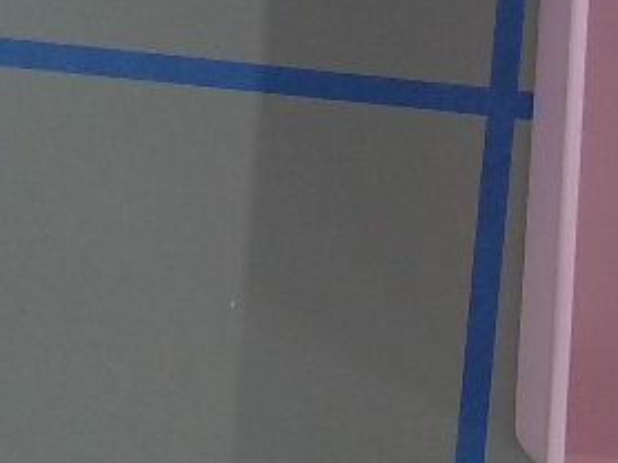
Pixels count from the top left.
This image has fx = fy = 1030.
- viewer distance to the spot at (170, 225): 35.6 cm
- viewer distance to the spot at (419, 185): 35.6 cm
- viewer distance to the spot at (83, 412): 34.8 cm
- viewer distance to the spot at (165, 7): 36.6 cm
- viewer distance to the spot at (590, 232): 35.1 cm
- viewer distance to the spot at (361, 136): 35.9 cm
